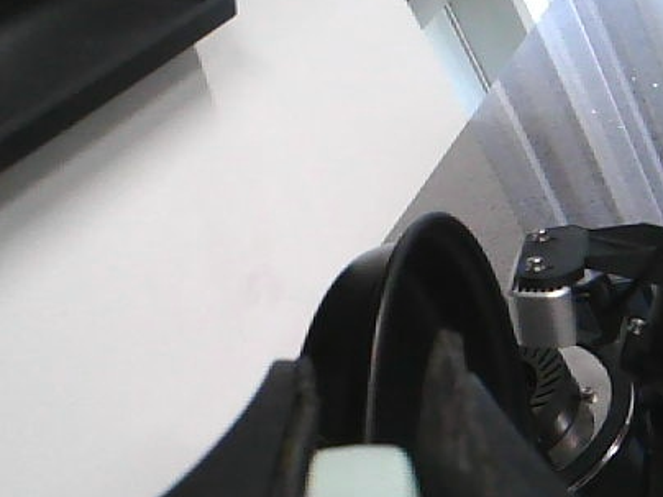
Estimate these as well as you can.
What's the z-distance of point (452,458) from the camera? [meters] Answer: 0.097 m
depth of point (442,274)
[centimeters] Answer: 27.6 cm
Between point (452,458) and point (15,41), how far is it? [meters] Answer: 0.573 m
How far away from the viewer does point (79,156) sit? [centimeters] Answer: 64.2 cm
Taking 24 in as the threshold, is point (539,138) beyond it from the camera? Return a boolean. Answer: True
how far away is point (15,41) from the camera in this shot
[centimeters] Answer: 58.9 cm
